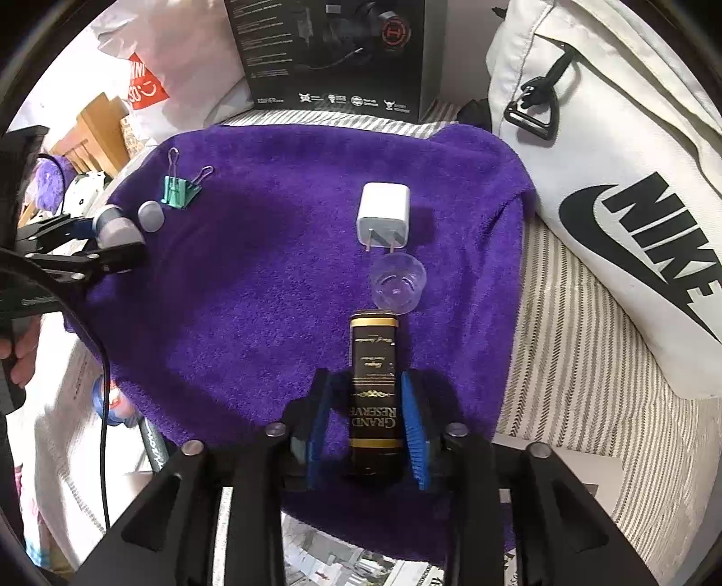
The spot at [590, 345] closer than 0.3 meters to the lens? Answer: Yes
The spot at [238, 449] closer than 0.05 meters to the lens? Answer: No
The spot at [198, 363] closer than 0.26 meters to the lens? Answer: Yes
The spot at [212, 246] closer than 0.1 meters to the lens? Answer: No
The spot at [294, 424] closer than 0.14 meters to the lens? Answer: Yes
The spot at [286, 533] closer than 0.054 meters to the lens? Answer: No
